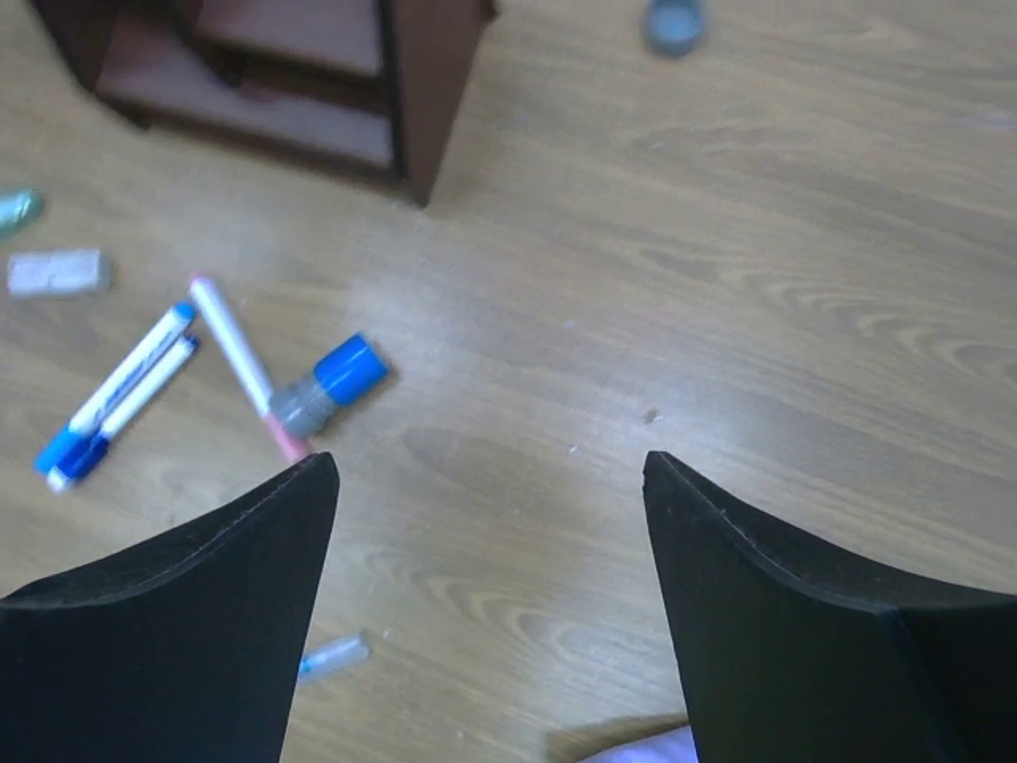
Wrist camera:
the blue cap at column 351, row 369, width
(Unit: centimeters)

3.2 cm

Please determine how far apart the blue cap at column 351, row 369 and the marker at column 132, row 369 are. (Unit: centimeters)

13.3 cm

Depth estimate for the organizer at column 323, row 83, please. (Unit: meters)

0.318 m

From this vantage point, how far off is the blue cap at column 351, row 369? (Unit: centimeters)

32.4 cm

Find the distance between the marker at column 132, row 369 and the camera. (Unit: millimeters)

348 mm

